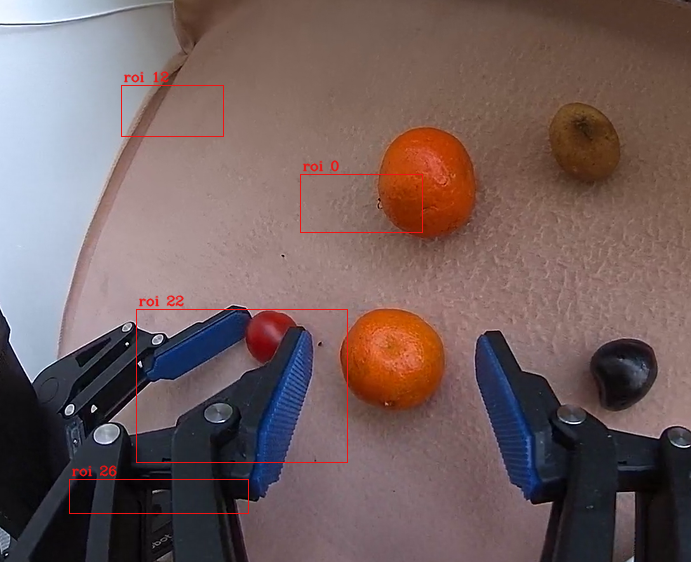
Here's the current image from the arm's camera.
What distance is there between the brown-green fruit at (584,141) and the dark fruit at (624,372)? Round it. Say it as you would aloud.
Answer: Three inches.
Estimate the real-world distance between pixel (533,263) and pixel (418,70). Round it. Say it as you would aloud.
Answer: Four inches.
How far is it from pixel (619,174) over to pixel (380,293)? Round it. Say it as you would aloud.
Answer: Four inches.
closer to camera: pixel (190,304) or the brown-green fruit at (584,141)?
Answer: The brown-green fruit at (584,141).
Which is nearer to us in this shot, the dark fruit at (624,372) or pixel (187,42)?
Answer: The dark fruit at (624,372).
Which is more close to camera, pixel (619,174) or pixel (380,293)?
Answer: Pixel (619,174).
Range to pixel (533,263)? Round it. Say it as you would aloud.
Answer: Five inches.
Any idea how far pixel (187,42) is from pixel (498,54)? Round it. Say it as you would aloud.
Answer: Eleven inches.
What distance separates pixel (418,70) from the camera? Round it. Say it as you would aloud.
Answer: Seven inches.
